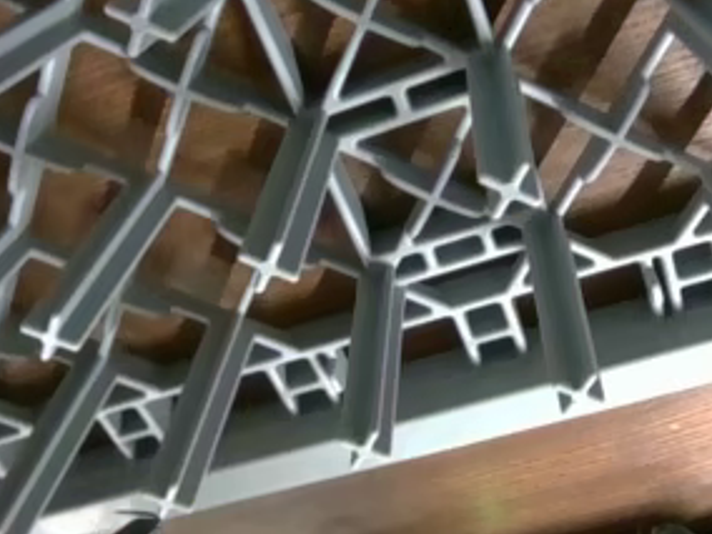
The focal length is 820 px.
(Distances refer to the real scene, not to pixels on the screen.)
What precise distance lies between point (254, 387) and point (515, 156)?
167mm

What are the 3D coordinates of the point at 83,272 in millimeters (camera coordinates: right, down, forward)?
(-64, 1, 195)

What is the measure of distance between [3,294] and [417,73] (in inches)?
6.06

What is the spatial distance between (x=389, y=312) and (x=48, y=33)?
115 millimetres

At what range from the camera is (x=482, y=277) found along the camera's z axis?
256 mm

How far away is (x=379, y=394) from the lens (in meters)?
0.199

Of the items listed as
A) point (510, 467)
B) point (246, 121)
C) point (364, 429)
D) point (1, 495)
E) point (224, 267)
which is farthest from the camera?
point (510, 467)

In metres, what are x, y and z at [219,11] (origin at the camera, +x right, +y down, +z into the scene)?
(-0.036, -0.068, 0.217)

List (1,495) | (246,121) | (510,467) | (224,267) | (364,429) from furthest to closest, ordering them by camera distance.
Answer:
(510,467)
(224,267)
(246,121)
(1,495)
(364,429)

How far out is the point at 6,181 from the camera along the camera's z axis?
10.54 inches

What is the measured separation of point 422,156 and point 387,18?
45 millimetres

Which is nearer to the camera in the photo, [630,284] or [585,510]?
[630,284]

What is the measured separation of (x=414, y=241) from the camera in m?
0.246

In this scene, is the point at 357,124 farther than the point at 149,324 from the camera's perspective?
No

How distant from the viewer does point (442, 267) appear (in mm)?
249

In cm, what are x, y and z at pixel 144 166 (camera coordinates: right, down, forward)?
(-6.6, -3.1, 25.9)

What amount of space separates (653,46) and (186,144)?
14.0 cm

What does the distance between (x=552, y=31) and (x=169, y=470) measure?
157 mm

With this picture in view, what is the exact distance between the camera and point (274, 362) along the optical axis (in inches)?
10.76

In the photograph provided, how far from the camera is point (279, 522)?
13.44 inches

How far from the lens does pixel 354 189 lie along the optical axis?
10.03 inches

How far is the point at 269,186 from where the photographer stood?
0.195m

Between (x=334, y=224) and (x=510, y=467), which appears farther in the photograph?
(x=510, y=467)
